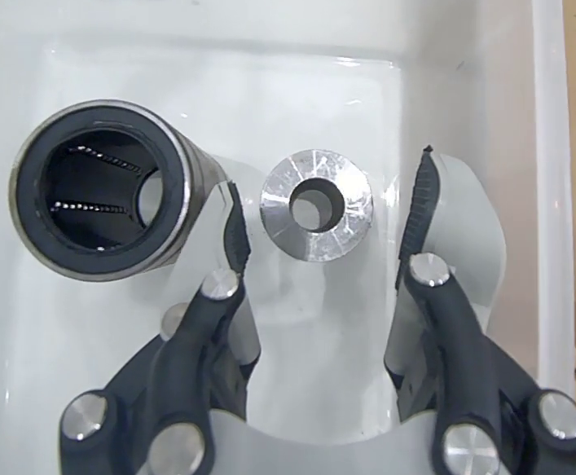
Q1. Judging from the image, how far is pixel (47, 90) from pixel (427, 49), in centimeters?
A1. Approximately 17.4 cm.

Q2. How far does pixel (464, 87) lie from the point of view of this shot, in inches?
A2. That's 4.7 in.

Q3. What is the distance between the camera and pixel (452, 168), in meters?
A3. Roughly 0.103 m.

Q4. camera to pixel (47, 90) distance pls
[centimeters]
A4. 18.6 cm.

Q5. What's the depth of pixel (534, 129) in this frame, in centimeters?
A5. 8.4 cm or so.

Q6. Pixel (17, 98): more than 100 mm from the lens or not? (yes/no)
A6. Yes.

